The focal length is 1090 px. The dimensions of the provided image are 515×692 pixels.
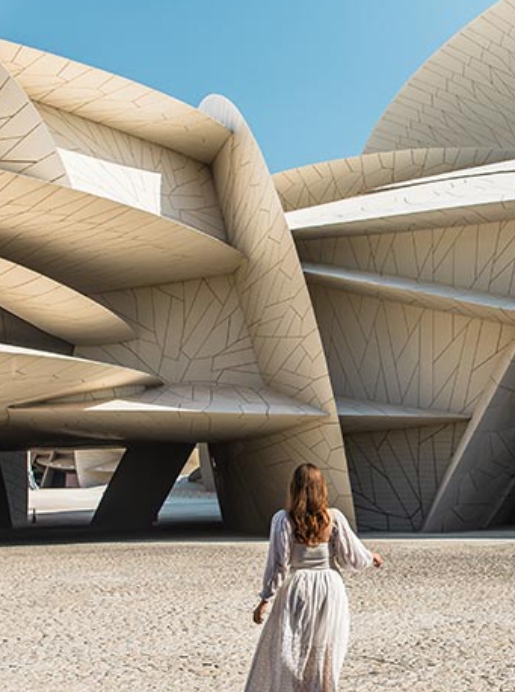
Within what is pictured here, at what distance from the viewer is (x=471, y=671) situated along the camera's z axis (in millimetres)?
7107

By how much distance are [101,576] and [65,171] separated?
23.5ft

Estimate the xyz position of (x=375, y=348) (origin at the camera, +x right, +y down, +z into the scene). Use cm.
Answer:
(255, 4, 2341)

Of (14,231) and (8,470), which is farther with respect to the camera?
(8,470)

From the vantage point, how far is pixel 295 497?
6138mm

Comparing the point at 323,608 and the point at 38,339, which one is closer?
the point at 323,608

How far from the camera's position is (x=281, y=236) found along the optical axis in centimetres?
2051

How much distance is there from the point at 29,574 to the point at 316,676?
29.2ft

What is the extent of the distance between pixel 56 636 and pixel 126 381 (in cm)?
1102

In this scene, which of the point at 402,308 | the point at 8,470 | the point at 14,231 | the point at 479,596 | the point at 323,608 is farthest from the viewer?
the point at 8,470

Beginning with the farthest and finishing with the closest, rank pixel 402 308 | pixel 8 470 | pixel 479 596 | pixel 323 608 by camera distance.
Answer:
pixel 8 470
pixel 402 308
pixel 479 596
pixel 323 608

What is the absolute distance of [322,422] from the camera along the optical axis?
804 inches

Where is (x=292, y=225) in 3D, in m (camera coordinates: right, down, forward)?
(0.75, -2.59, 23.24)

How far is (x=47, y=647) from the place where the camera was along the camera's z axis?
8627 millimetres

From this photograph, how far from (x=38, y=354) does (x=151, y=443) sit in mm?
9772

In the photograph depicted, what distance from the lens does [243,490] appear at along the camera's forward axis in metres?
23.8

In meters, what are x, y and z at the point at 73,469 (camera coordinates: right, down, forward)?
(-11.74, 7.81, 72.10)

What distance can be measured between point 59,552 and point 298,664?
12475 millimetres

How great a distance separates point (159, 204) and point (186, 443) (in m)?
6.51

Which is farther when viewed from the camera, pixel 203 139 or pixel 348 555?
pixel 203 139

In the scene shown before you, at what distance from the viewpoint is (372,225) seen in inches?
891

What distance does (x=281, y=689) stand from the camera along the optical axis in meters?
5.72

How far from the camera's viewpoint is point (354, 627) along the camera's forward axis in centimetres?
900
